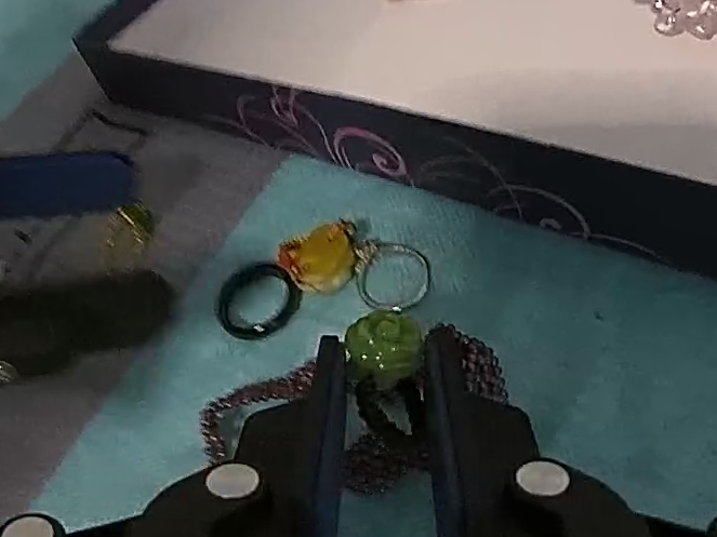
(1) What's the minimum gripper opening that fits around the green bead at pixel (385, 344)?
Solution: 14 mm
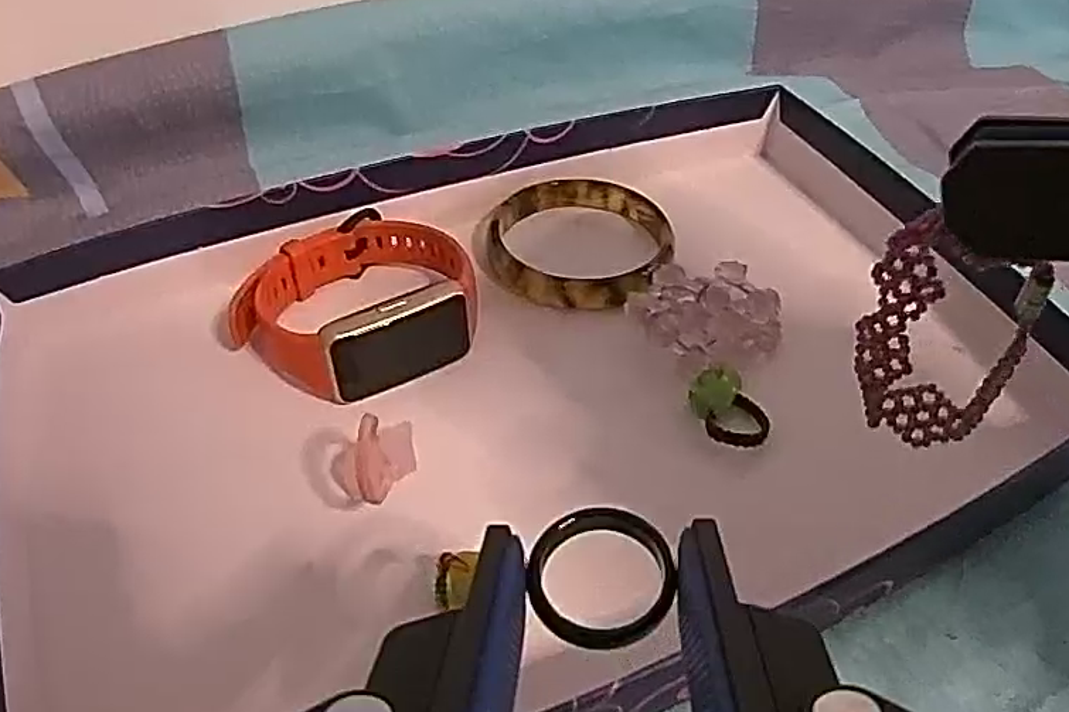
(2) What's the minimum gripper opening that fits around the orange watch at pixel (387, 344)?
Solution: 70 mm
